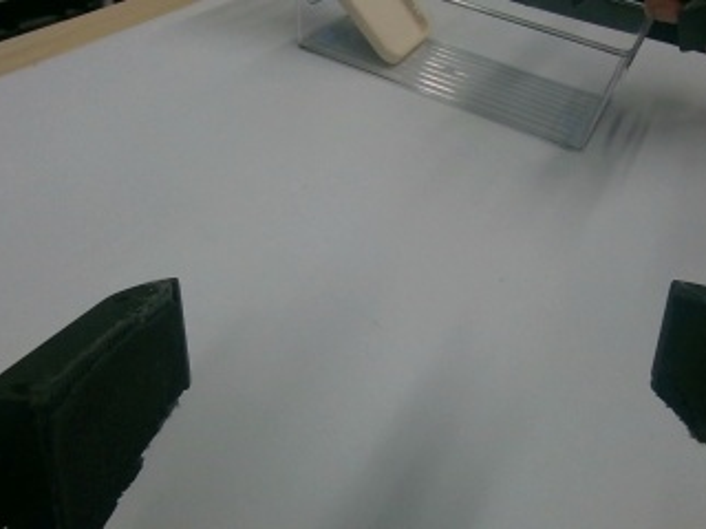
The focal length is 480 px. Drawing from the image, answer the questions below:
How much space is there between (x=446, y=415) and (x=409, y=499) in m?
0.038

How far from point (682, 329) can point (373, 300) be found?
0.545ft

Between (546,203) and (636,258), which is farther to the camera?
(546,203)

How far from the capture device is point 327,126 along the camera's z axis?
0.335 meters

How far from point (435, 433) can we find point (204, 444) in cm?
9.2

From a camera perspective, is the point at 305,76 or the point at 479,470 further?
the point at 305,76

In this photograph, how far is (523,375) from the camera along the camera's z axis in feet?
0.707

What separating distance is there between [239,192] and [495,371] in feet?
0.571

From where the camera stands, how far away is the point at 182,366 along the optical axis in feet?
0.280

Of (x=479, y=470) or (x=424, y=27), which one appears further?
(x=424, y=27)

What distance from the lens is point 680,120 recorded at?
37.2 cm

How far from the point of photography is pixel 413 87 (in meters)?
0.377

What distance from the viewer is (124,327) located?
2.80 inches

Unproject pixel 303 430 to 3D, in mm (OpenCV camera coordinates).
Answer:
(-20, 67, 194)

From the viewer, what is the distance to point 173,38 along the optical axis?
40.7 centimetres

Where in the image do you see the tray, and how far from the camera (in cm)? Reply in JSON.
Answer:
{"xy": [526, 89], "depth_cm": 38.7}

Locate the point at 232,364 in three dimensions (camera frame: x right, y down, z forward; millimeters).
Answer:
(-52, 44, 212)

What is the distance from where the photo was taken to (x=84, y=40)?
1.299 ft
